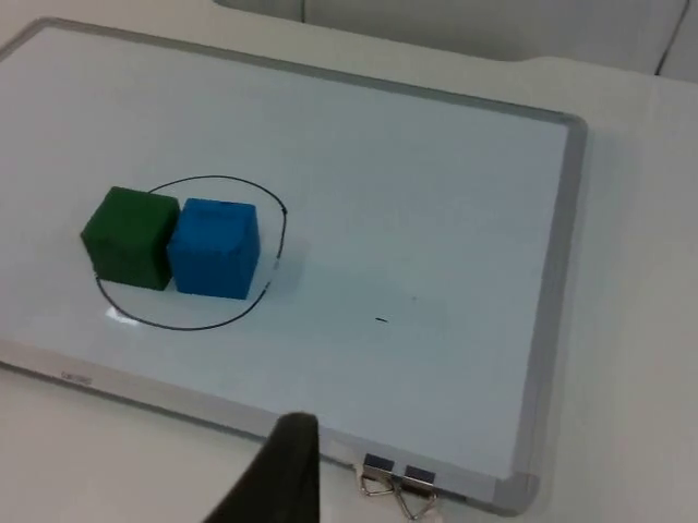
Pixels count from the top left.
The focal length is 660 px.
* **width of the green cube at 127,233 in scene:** 5.5 cm
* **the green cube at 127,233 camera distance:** 45.4 cm
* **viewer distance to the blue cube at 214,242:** 44.8 cm
